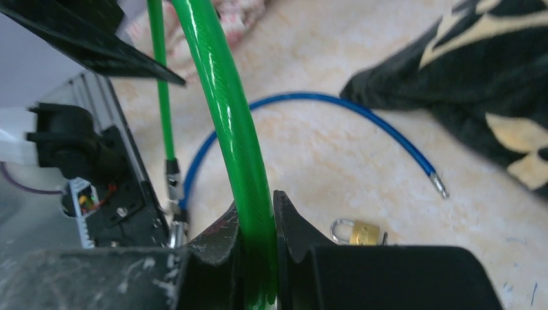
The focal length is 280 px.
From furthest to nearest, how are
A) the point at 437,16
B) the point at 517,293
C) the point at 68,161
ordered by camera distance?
the point at 437,16
the point at 68,161
the point at 517,293

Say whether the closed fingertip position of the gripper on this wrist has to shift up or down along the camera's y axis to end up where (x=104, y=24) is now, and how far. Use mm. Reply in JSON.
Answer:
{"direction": "up", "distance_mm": 126}

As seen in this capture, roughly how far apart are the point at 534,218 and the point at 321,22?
0.45 m

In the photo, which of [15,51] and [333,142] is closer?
[333,142]

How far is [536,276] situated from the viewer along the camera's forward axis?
29.9cm

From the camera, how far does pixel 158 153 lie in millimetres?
491

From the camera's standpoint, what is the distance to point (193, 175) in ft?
1.48

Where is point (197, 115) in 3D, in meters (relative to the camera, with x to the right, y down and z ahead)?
(-0.140, -0.075, 0.509)

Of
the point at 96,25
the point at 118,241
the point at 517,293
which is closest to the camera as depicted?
the point at 96,25

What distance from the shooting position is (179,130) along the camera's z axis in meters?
0.50

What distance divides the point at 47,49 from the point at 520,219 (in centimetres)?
85.2

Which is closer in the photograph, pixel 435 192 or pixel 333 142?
pixel 435 192

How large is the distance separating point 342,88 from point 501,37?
0.21 m

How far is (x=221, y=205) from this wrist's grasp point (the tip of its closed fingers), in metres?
0.29

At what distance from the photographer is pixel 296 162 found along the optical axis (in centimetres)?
42.3

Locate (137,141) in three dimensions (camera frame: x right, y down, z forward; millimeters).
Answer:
(-254, -29, 515)

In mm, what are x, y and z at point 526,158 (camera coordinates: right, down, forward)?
(281, 2, 308)

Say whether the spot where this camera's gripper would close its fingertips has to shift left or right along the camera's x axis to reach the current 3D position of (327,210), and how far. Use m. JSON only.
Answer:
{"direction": "right", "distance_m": 0.077}

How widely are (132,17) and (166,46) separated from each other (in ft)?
0.40

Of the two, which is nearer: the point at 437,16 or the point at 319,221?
the point at 319,221

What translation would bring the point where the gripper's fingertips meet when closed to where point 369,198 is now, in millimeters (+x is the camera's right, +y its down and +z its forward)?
(132, 35, 226)

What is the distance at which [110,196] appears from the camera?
0.46m

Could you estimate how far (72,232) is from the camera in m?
0.45

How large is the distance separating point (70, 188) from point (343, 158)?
47.8 centimetres

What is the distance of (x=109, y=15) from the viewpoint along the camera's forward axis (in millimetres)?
222

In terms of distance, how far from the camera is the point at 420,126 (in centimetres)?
40.3

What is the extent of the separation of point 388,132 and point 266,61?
0.860ft
